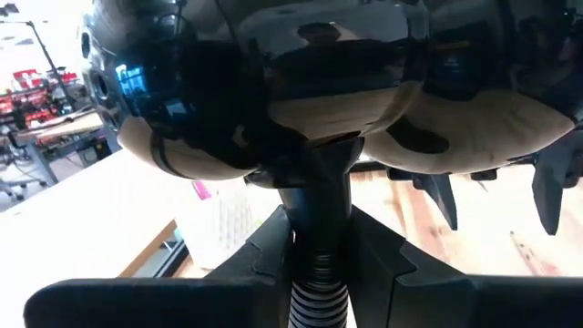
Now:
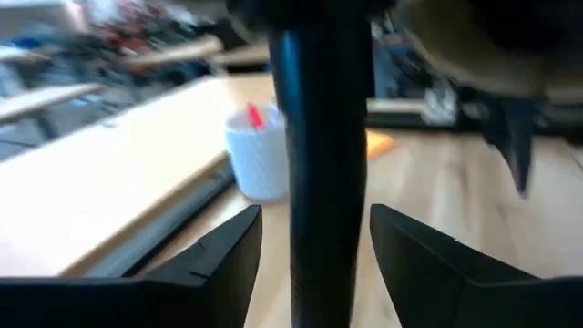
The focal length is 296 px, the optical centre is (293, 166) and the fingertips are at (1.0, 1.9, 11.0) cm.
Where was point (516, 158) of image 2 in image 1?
[444, 205]
